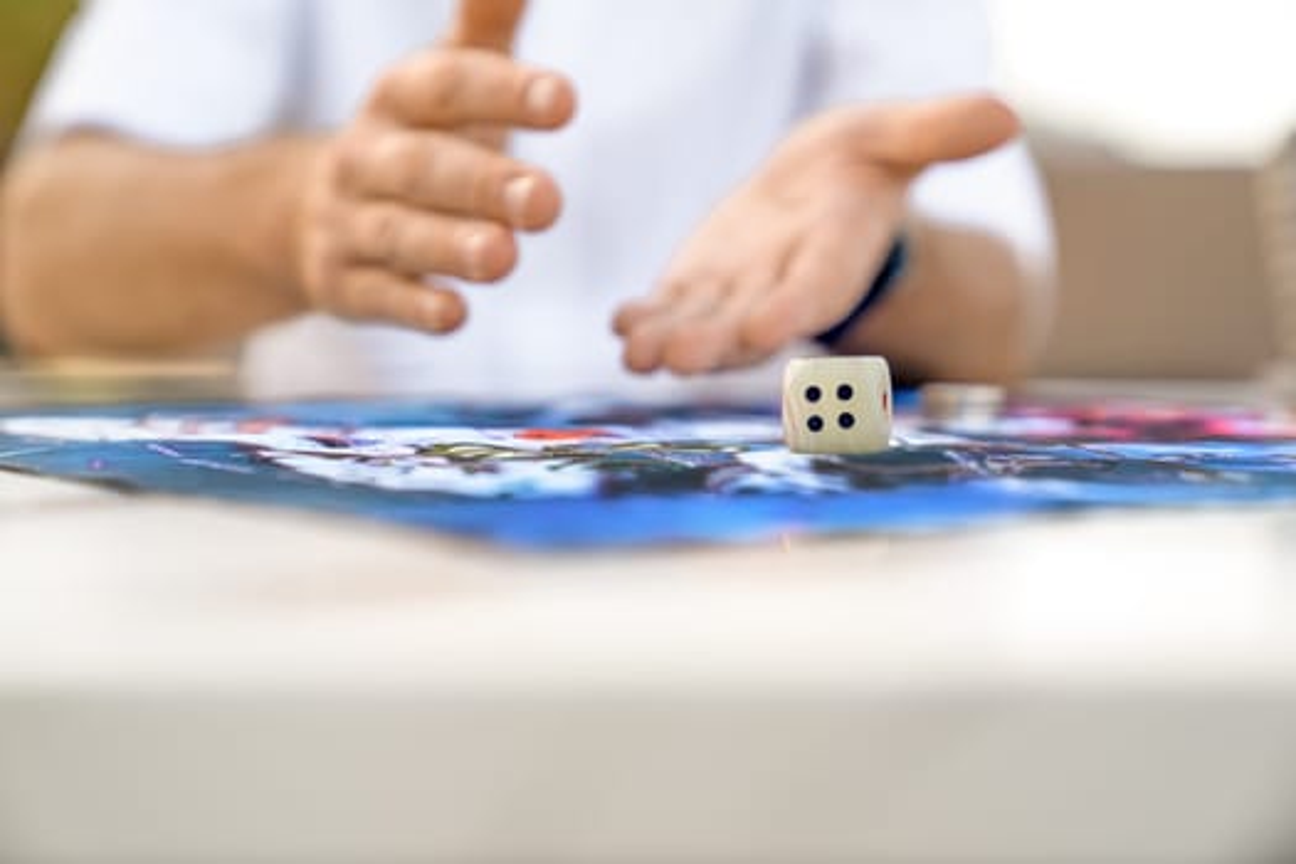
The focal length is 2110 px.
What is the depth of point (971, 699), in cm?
23.9
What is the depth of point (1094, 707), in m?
0.239
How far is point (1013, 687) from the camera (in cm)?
24.0
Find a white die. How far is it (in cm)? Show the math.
Pixel: (838, 406)
Edges: (783, 406), (889, 406)
Apparent size = 889 - 783 = 106 px
Physical size ≈ 1.7 cm
Depth = focal length · physical size / apparent size = 2110 · 1.7 / 106 = 33.8 cm
